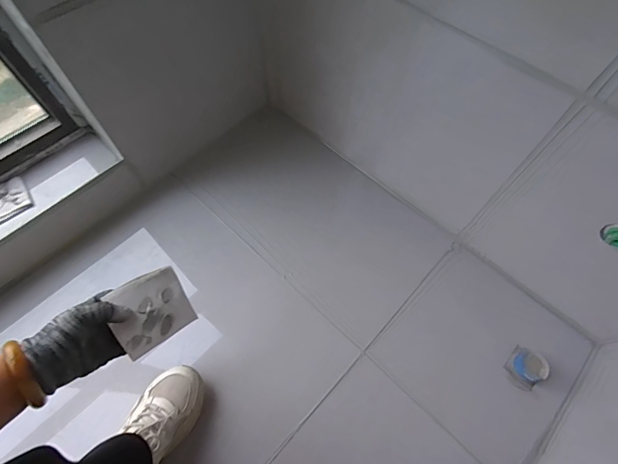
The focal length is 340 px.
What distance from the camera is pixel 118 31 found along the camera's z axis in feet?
1.971

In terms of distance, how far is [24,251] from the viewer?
667 millimetres

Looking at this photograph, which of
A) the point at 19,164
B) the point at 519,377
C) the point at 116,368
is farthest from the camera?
the point at 116,368

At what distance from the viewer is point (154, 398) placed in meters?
0.561

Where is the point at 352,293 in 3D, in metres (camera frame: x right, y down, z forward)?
(0.093, 0.130, 0.730)

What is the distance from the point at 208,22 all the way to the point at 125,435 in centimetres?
75.9

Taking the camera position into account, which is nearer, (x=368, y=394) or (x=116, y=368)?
(x=368, y=394)

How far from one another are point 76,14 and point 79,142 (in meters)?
0.292

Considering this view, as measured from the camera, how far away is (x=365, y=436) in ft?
2.016

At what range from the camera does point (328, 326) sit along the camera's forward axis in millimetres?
686

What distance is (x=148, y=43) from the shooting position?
2.148 feet

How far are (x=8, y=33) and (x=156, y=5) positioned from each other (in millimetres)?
238

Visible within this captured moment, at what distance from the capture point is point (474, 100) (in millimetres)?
683

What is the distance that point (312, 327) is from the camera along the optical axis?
69.3 centimetres

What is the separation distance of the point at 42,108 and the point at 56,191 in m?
0.187

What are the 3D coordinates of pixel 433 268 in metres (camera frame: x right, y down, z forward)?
(0.264, 0.079, 0.728)

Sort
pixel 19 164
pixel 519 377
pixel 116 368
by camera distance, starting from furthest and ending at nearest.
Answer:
pixel 116 368, pixel 19 164, pixel 519 377

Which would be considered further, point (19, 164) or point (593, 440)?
point (19, 164)

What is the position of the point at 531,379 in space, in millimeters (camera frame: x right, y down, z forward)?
(387, 257, 596)

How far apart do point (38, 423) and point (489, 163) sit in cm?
185.3

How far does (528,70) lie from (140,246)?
3.560ft

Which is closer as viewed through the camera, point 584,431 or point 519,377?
point 584,431

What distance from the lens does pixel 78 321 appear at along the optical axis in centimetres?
36.4
